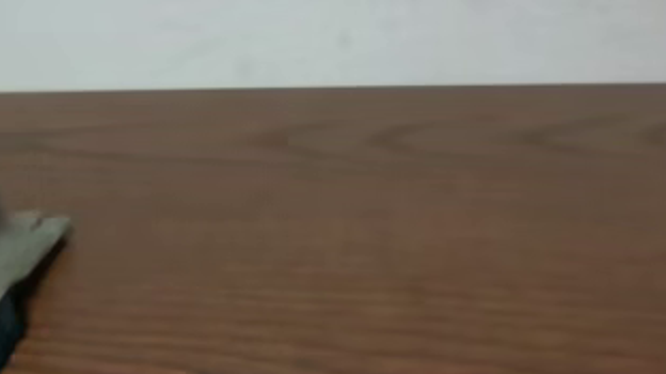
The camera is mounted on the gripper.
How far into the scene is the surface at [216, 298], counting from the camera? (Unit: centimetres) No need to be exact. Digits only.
38
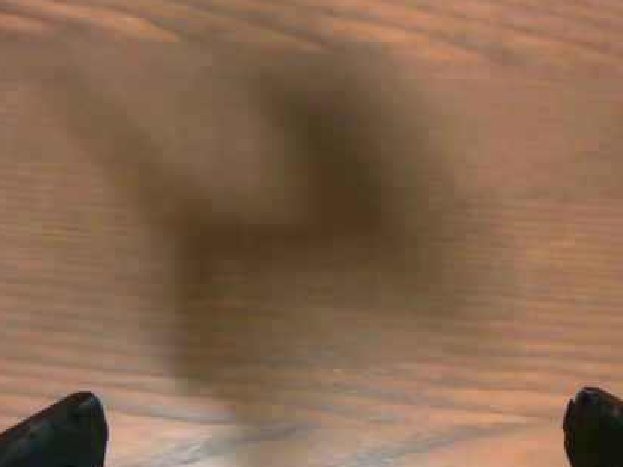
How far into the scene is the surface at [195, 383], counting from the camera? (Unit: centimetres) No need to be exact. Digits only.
21
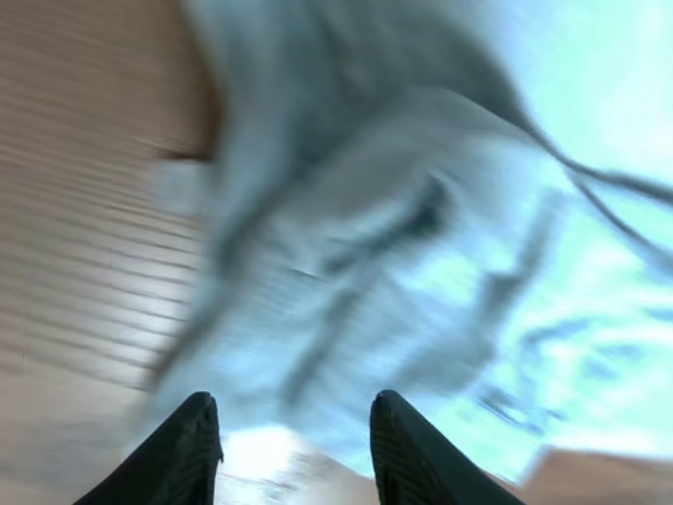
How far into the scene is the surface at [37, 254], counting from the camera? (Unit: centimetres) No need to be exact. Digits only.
15
